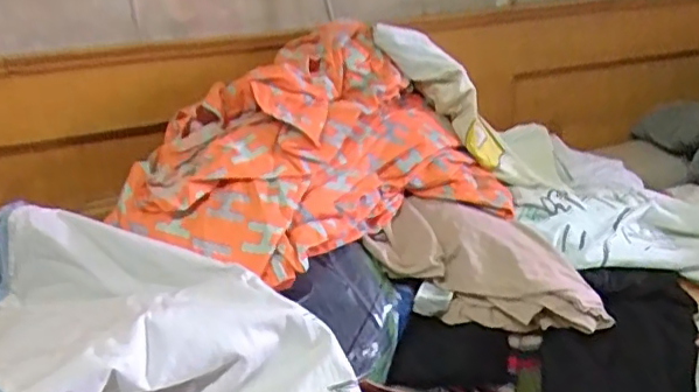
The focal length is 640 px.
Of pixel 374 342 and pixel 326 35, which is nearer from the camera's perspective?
pixel 374 342

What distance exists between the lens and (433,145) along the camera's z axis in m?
0.78

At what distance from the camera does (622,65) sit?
3.783 ft

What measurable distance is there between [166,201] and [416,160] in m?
0.29

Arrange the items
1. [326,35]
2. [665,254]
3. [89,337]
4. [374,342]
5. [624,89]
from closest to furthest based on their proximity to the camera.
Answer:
1. [89,337]
2. [374,342]
3. [665,254]
4. [326,35]
5. [624,89]

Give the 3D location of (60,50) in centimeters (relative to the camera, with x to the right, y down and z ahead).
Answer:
(-35.6, -17.9, 79.3)

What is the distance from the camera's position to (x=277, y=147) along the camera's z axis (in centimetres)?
70.4

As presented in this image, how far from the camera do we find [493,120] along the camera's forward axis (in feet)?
3.67

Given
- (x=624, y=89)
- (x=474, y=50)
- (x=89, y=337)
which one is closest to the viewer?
(x=89, y=337)

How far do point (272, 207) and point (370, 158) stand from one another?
142 millimetres

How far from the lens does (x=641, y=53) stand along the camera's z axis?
3.920 ft

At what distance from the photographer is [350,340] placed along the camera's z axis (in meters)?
0.64

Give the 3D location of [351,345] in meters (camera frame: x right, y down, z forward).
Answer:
(0.002, 0.148, 0.636)

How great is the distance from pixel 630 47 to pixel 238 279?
93.0cm

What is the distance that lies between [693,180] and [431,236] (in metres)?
0.52

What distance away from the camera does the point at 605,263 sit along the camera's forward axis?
0.69 meters

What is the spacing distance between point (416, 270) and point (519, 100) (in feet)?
1.75

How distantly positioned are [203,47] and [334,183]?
24.8 centimetres

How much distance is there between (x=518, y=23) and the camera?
1005 mm

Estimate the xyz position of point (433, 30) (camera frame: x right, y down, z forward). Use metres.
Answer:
(0.124, -0.243, 0.951)

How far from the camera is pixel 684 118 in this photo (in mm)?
1018

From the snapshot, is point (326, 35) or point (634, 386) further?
point (326, 35)

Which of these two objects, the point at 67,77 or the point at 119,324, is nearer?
the point at 119,324
